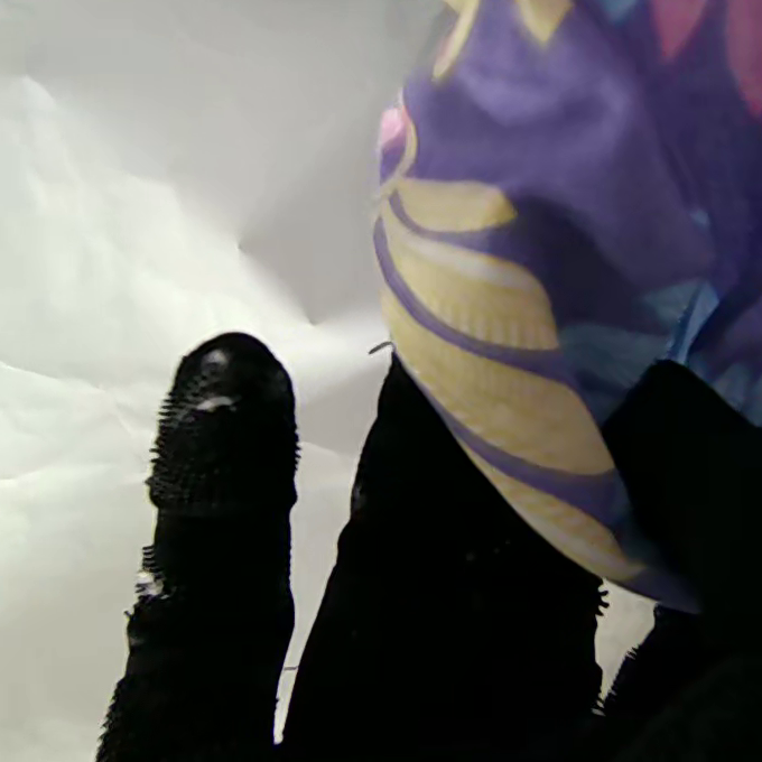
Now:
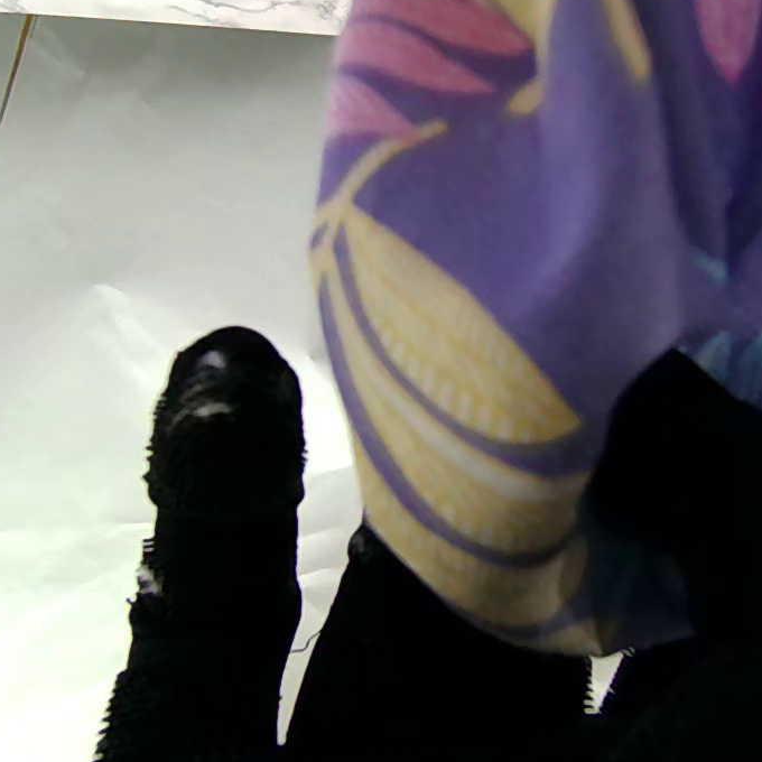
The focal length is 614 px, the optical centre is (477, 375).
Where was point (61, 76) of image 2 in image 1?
out of view
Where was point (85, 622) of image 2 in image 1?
out of view
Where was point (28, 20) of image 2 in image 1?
out of view
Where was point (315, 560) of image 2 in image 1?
hidden
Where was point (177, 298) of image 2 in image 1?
[109, 128]
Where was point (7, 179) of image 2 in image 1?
out of view
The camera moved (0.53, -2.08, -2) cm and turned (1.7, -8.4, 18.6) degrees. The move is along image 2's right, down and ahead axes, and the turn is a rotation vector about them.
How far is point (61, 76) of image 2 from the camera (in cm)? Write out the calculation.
Match in image 1: out of view, so can't triangulate
Estimated depth ≈ 48.4 cm
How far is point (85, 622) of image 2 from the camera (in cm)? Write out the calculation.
Match in image 1: out of view, so can't triangulate
Estimated depth ≈ 58.7 cm
